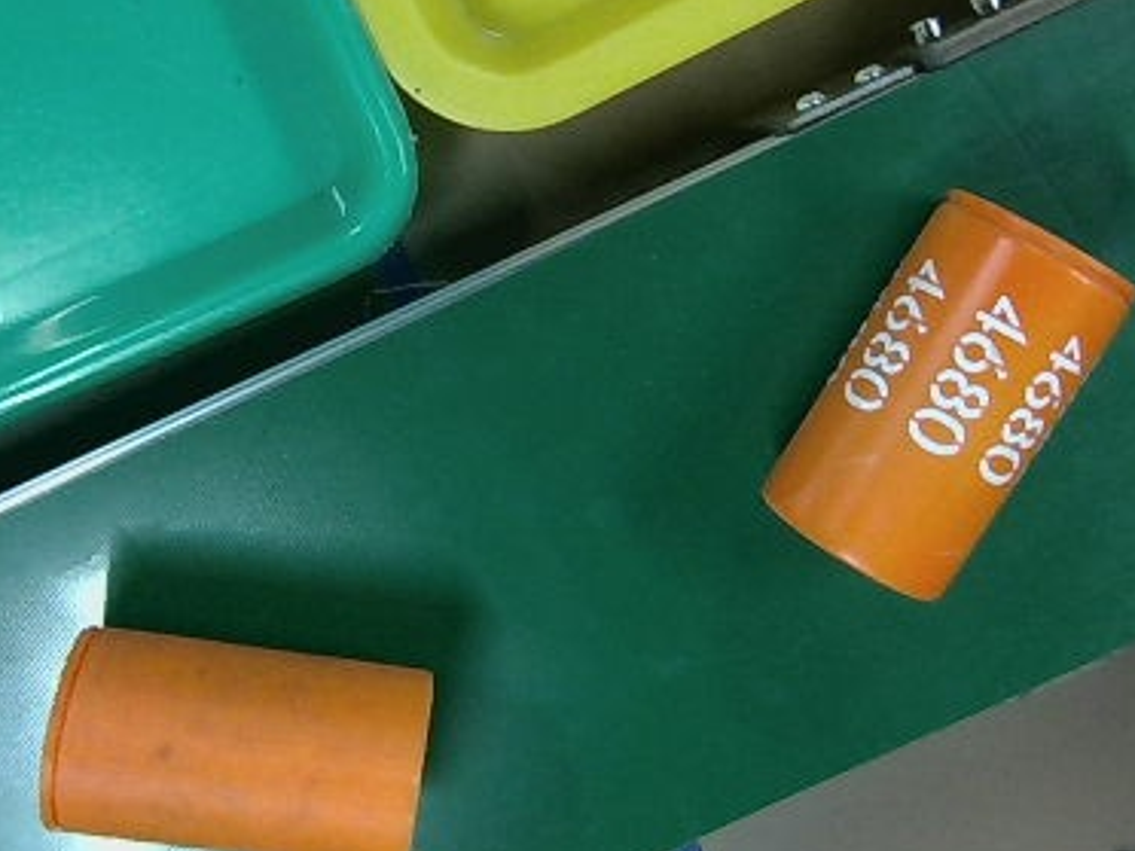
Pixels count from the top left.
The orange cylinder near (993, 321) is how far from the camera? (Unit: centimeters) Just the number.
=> 30.3
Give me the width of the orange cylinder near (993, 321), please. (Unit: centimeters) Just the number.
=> 4.6
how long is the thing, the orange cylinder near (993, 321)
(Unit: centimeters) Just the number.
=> 8.2
